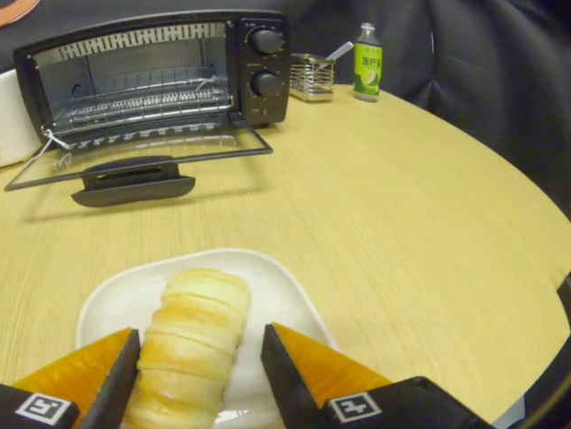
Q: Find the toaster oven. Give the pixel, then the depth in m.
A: (151, 75), 0.430 m
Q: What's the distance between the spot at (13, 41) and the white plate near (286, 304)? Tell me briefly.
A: Roughly 0.870 m.
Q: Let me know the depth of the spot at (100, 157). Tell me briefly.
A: Approximately 0.304 m.
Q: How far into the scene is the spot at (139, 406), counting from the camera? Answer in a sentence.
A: I'd say 0.091 m.
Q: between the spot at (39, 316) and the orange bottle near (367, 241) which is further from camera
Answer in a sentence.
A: This photo doesn't show any orange bottle.
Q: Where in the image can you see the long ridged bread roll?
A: (191, 349)
